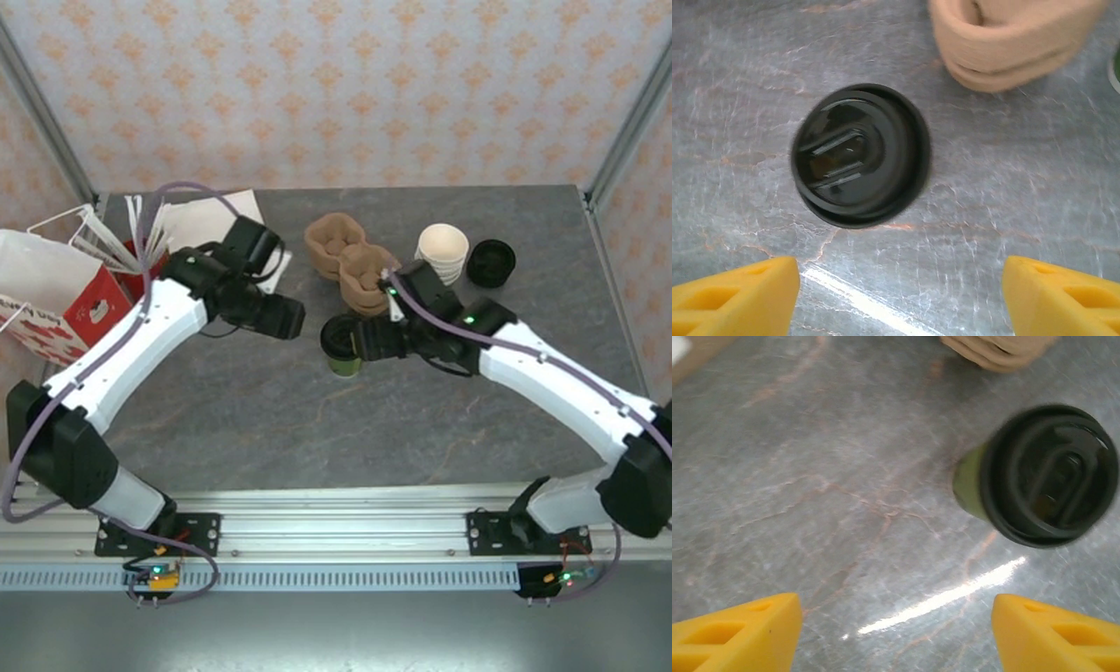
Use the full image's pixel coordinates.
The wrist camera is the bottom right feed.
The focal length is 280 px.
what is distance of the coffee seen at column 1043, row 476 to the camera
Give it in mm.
157 mm
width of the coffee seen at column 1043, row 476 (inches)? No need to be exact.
3 in
